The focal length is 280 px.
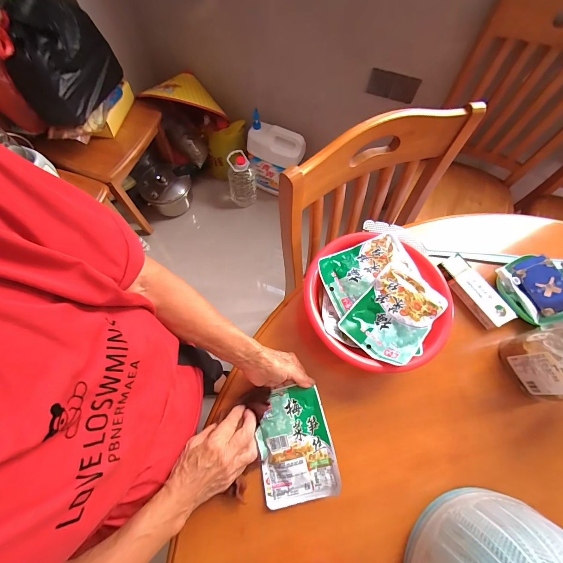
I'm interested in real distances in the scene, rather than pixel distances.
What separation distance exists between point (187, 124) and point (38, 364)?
4.565ft

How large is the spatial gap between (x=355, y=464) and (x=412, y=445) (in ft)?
0.314

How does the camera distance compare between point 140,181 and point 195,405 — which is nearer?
point 195,405

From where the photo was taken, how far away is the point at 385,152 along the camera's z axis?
56.5cm

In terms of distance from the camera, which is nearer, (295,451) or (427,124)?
(295,451)

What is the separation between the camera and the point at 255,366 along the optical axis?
0.413 meters

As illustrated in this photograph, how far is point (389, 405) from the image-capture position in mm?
477

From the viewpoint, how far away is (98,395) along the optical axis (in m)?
0.238

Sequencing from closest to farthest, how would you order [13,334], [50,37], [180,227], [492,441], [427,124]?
[13,334] < [492,441] < [427,124] < [50,37] < [180,227]

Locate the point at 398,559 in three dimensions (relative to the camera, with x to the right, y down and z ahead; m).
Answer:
(0.157, 0.373, 0.403)

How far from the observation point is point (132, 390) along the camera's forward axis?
10.67 inches

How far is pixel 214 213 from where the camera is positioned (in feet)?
4.956

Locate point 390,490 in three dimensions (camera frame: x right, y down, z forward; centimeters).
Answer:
(15.8, 30.2, 43.1)

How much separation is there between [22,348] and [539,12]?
1.239 meters

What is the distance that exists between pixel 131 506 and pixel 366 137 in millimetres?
629

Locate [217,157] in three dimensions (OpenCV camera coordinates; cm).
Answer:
(-32.7, -62.6, 139.2)

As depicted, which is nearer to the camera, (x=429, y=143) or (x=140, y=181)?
(x=429, y=143)

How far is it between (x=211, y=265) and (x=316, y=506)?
51.92 inches

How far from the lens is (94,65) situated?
924 millimetres

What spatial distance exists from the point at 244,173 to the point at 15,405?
1285mm

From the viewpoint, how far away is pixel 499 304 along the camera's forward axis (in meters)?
0.524

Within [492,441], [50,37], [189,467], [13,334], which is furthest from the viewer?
[50,37]

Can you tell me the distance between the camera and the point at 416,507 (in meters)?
0.424
